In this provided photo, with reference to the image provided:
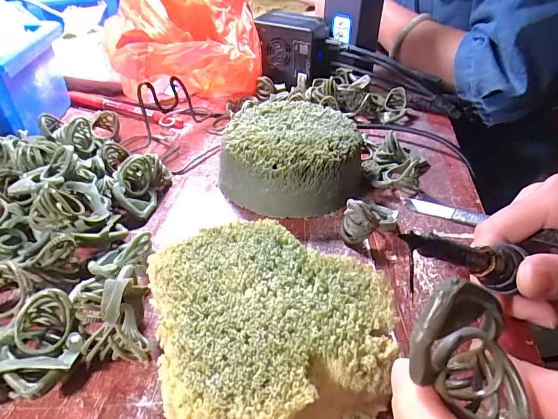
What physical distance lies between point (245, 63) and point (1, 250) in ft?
0.912

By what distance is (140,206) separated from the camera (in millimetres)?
262

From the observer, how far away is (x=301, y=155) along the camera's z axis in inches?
9.80

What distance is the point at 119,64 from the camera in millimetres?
321

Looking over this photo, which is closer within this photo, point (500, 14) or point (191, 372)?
point (191, 372)

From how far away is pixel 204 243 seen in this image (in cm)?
18.7

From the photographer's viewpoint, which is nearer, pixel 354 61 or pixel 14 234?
pixel 14 234

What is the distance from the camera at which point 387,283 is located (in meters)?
0.164

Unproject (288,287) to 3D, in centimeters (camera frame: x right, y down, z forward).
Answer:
(0.4, 3.5, 16.5)

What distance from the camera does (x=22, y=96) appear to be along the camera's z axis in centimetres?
30.7

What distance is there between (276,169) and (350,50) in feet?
0.744

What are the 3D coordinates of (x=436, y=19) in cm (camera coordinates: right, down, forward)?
(20.7, -24.8, 48.4)

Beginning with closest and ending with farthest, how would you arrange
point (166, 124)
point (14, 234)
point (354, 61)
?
point (14, 234)
point (166, 124)
point (354, 61)

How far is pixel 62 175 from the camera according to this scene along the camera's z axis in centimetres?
23.8

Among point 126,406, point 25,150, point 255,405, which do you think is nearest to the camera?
point 255,405

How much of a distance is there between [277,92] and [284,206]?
0.625 ft

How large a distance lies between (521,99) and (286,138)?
288 millimetres

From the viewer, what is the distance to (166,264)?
17.6 cm

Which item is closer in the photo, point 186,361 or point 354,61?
point 186,361

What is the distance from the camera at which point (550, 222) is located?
17.5cm

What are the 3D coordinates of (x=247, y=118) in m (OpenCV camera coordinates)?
(-0.025, -0.071, 0.294)

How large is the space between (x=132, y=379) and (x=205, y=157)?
19.4cm

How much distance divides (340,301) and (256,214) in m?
0.122
